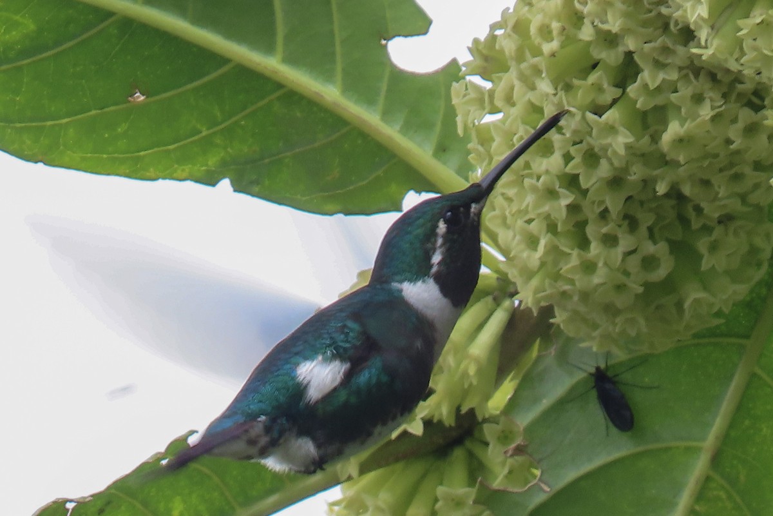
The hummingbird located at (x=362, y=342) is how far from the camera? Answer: 19.3 cm
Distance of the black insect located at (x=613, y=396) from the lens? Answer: 21.1 cm
